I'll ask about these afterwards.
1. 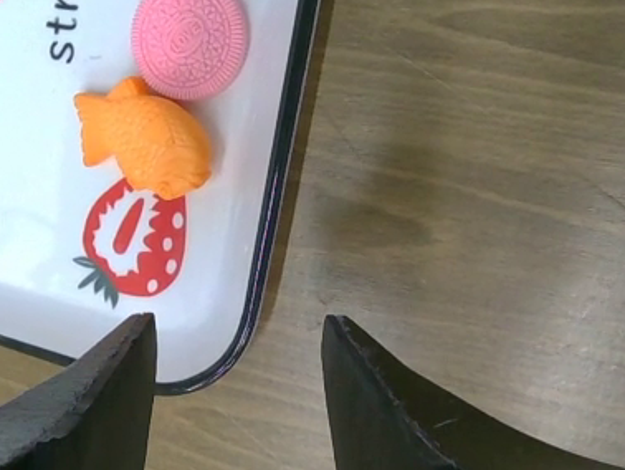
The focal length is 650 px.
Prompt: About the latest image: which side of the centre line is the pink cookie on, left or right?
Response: Left.

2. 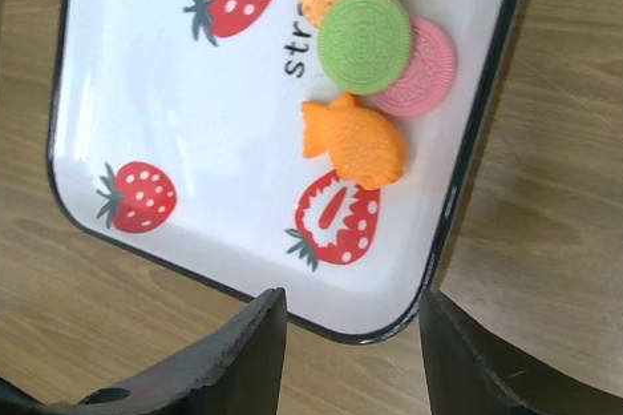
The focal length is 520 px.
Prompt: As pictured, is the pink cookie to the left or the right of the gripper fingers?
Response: Right.

